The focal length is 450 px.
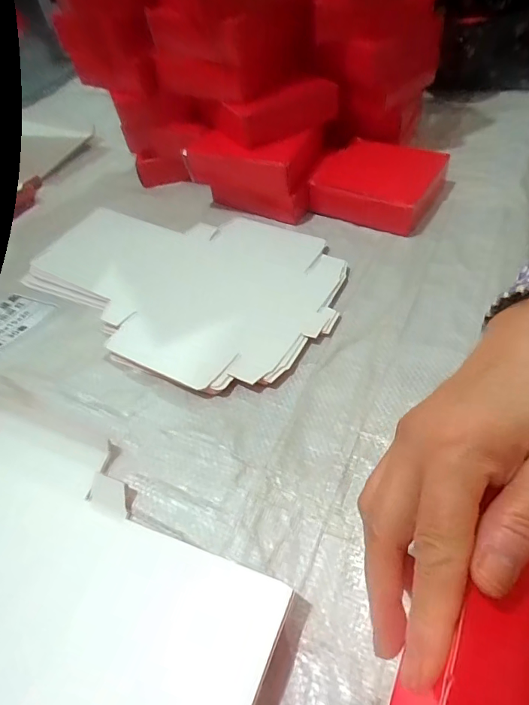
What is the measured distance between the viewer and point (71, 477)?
0.357m

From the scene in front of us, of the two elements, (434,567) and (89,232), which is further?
(89,232)

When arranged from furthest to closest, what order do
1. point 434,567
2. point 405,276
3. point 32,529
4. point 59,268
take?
1. point 59,268
2. point 405,276
3. point 32,529
4. point 434,567

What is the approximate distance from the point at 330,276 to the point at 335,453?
0.205 metres

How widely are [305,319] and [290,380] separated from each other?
0.070m

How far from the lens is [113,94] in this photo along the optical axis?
0.550 m

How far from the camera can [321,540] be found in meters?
0.312

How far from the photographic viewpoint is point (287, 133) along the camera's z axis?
0.518 meters

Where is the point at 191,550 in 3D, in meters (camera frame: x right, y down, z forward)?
(-0.050, 0.136, 0.309)

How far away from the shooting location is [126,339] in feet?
1.418

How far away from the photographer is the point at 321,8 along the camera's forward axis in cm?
45.2

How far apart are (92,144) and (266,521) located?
0.641 metres

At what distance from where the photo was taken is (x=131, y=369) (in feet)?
1.390

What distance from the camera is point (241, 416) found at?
0.380 m

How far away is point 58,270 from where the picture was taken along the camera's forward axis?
519mm

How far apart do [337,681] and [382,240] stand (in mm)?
420

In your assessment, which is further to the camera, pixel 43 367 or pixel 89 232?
pixel 89 232

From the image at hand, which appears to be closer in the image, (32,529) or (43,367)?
(32,529)

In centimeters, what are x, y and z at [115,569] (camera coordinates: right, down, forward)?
(-10.4, 15.1, 31.3)

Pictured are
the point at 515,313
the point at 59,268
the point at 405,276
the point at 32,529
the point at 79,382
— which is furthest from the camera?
the point at 59,268

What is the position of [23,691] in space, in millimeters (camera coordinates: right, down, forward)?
(-144, 203, 269)

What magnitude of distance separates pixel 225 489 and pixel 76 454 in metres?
0.129

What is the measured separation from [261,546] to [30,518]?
0.587 feet
